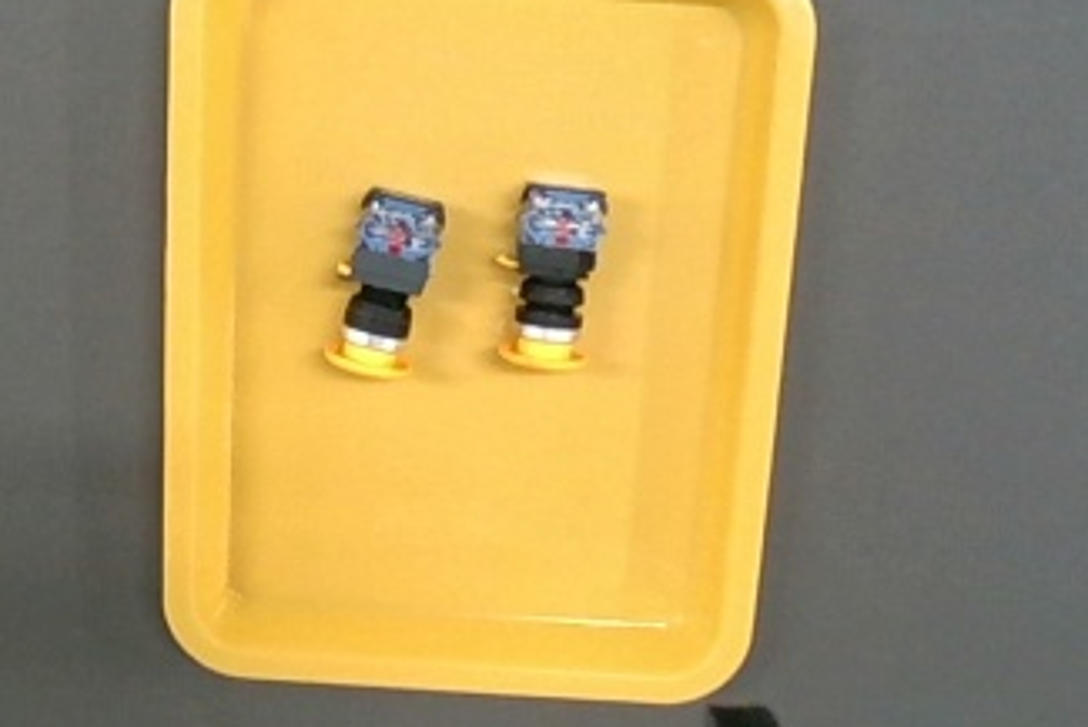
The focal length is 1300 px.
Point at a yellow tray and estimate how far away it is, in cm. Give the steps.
Location: (477, 524)
Edge pixels: (166, 296), (782, 328)
Size in the image = √((782 − 166)² + (328 − 296)²) = 617 px
Actual size ≈ 26.4 cm
Depth = focal length × actual size / size in the image = 1300 × 26.4 / 617 = 55.6 cm
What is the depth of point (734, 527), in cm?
57.2
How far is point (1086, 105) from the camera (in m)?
0.552
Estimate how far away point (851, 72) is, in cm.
55.4
